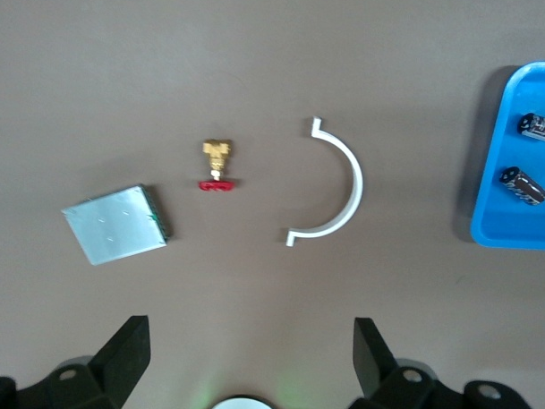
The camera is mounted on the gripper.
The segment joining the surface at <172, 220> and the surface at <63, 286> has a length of 24 cm.
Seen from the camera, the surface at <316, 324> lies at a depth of 62 cm.
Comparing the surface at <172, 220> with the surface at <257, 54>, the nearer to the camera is the surface at <257, 54>.
